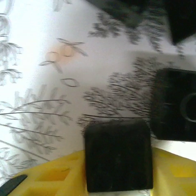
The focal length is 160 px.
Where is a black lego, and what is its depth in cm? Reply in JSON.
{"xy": [119, 153], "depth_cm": 7.3}
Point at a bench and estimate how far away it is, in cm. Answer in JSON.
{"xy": [33, 81], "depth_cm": 8.9}
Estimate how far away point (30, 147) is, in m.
0.094
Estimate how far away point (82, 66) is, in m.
0.089
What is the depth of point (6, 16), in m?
0.085
